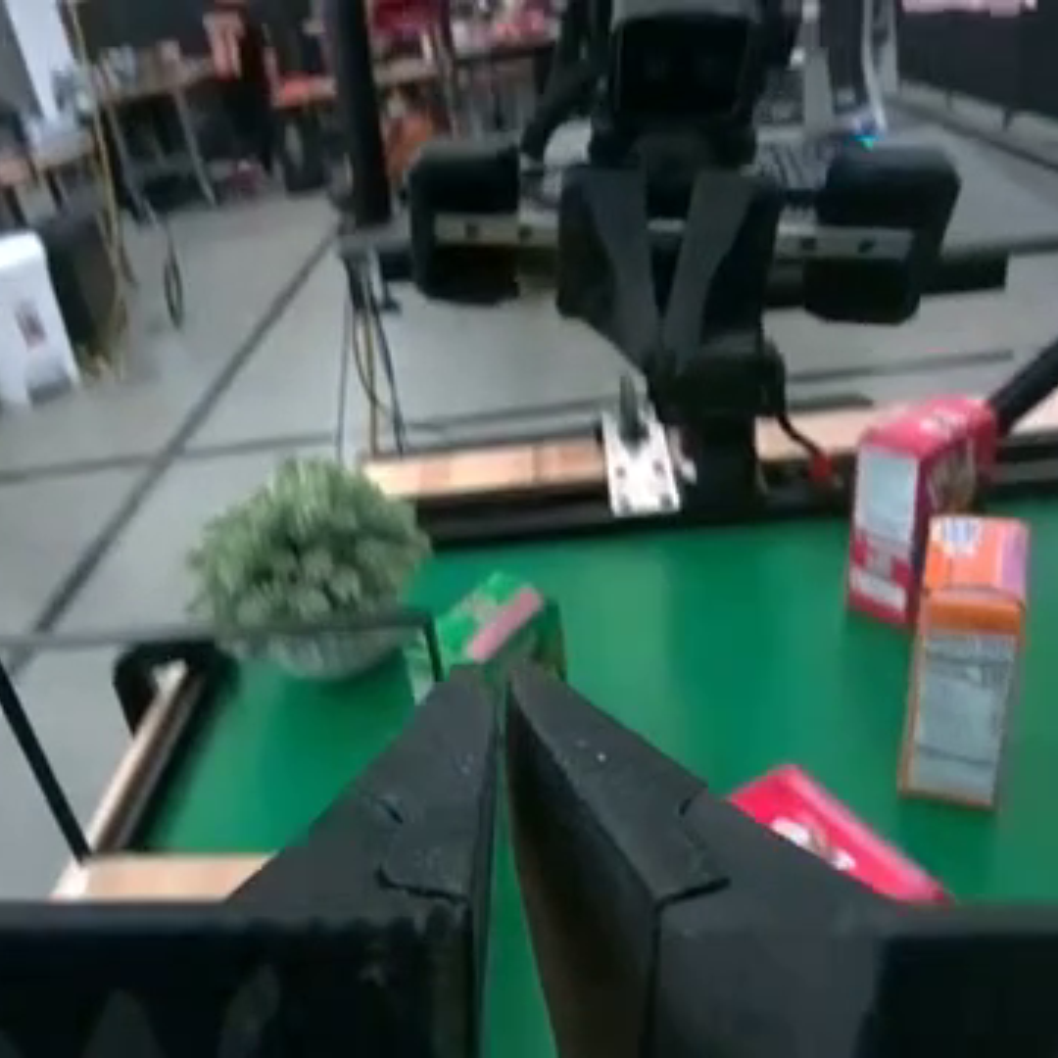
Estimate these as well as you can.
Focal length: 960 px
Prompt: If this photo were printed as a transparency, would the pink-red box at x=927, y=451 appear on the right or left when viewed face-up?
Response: Right

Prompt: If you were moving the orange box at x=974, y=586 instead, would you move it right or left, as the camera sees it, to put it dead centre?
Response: Left

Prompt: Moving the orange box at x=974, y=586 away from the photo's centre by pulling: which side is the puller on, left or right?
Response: Right

